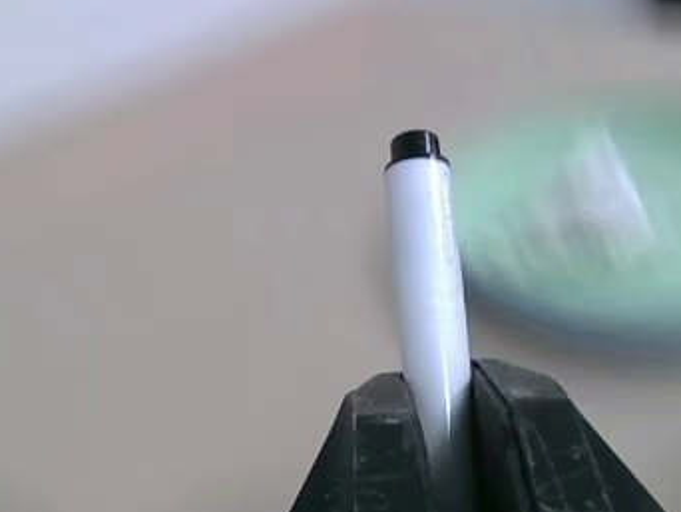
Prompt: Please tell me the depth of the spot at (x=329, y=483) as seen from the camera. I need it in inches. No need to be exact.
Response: About 3 in

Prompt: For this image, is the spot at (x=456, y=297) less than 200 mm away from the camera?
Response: Yep

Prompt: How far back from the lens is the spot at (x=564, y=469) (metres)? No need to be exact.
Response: About 0.07 m

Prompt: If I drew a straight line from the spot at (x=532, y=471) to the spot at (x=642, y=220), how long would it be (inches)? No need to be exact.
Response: About 13 in

